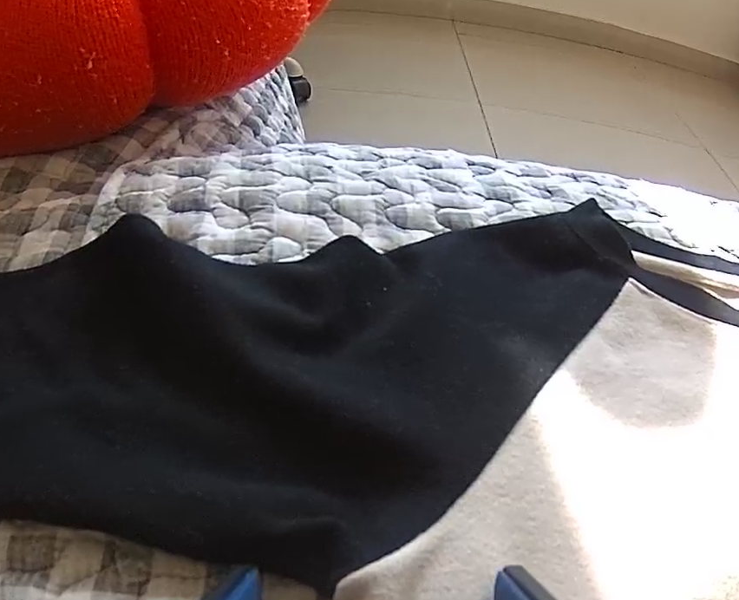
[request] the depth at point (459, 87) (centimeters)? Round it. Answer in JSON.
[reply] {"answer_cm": 153}
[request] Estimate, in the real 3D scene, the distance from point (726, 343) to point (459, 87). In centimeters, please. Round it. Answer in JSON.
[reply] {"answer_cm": 140}
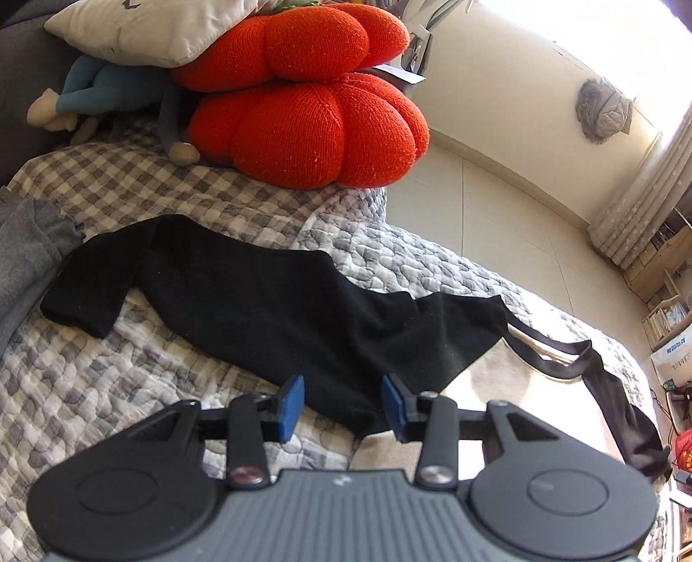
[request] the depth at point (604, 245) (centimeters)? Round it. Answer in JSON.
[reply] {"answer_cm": 164}
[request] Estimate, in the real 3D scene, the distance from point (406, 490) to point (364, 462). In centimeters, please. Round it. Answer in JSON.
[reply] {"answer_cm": 15}
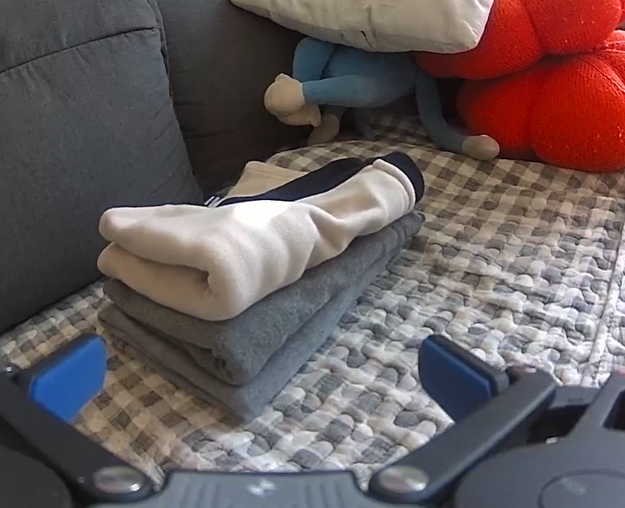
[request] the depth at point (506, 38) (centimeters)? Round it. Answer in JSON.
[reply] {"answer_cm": 50}
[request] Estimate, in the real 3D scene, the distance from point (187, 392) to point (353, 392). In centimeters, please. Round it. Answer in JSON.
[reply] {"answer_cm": 13}
